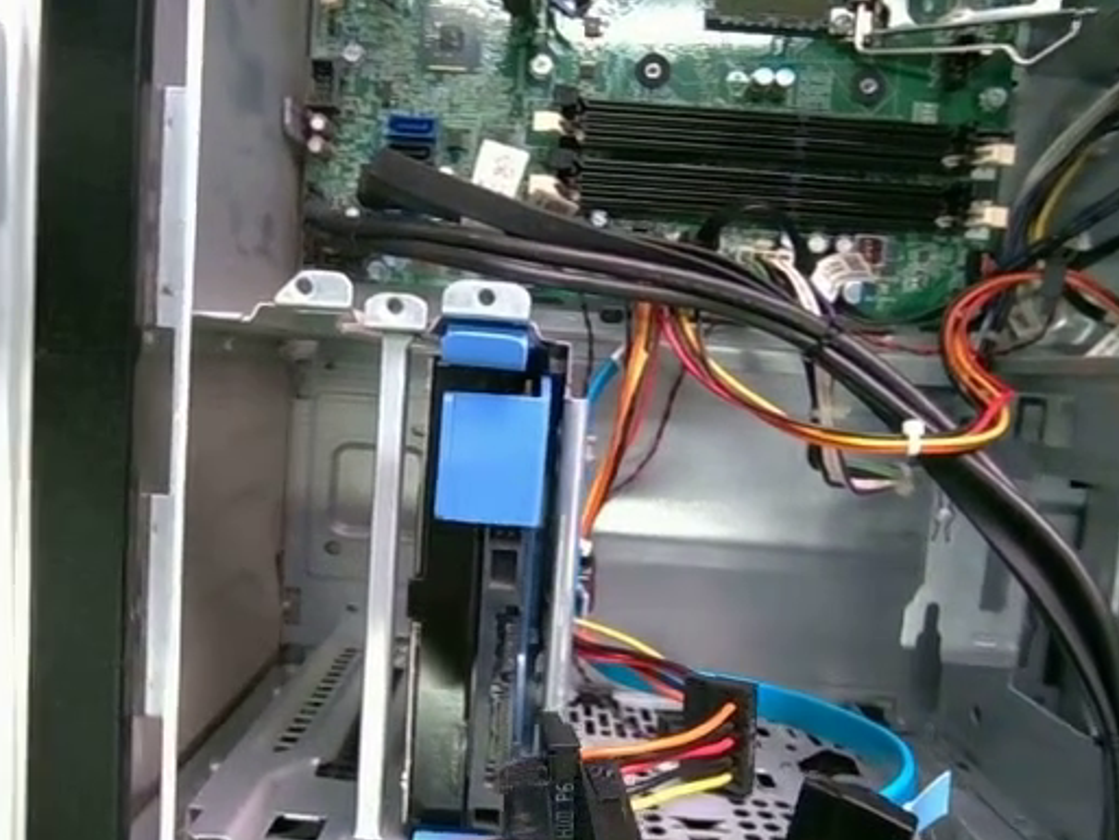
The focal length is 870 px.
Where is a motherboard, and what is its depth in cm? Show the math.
Location: (666, 75)
Edges: (313, 71), (1002, 134)
Size in the image = sqrt((1002 - 313)**2 + (134 - 71)**2) = 692 px
Physical size ~ 23.7 cm
Depth = focal length * physical size / size in the image = 870 * 23.7 / 692 = 29.8 cm
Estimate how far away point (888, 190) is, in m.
0.298
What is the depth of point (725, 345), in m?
0.322
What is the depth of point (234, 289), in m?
0.258
